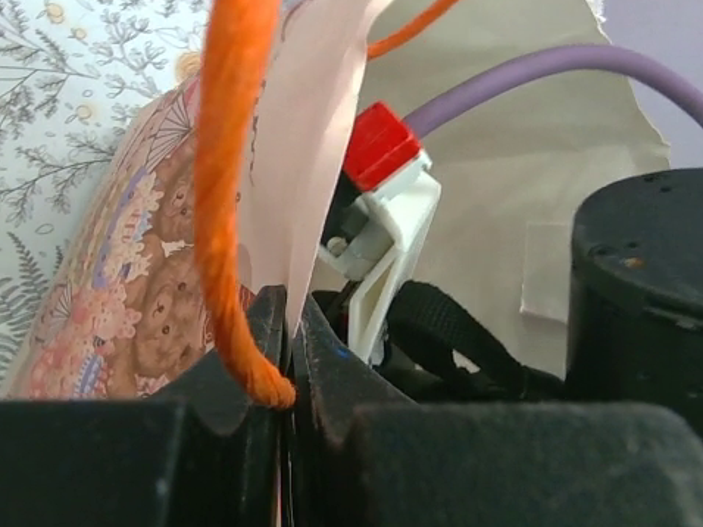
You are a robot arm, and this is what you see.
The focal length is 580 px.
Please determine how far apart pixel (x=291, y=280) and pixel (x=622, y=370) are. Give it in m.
0.076 metres

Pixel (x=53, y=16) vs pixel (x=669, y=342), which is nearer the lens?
Pixel (x=669, y=342)

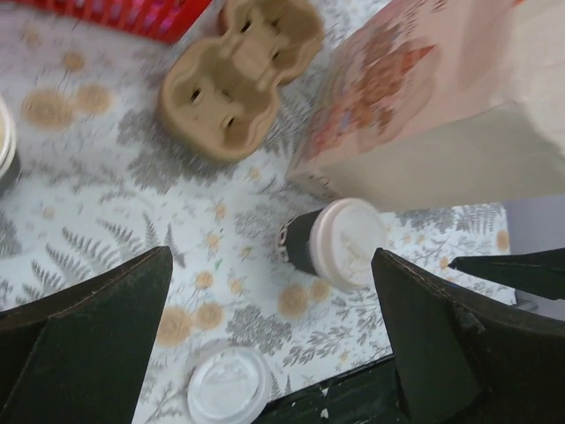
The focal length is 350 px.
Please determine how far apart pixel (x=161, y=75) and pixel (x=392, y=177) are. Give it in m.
0.261 metres

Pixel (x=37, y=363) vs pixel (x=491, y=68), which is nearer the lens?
Pixel (x=37, y=363)

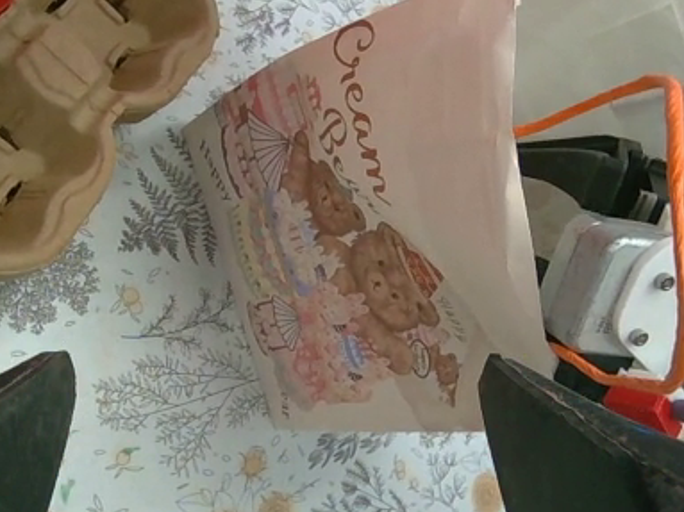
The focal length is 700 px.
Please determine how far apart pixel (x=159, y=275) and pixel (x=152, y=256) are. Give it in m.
0.013 metres

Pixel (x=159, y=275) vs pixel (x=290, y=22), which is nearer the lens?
Pixel (x=159, y=275)

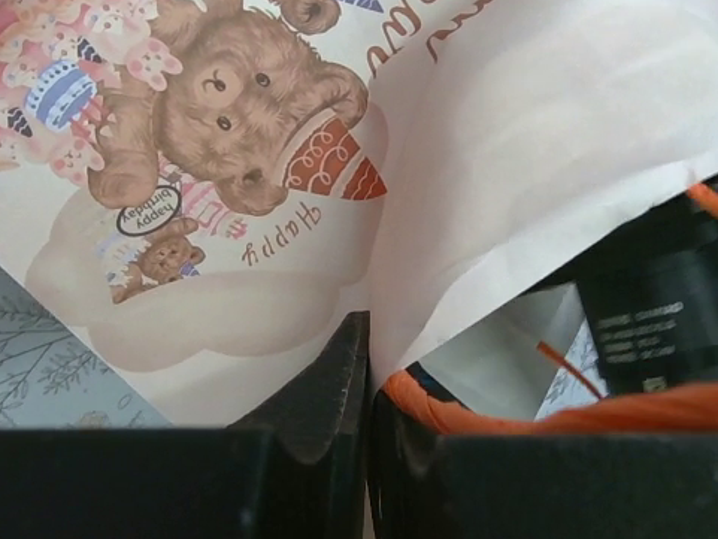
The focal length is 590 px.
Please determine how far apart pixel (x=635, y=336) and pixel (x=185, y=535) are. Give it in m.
0.194 metres

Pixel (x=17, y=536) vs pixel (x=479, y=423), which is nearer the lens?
Pixel (x=17, y=536)

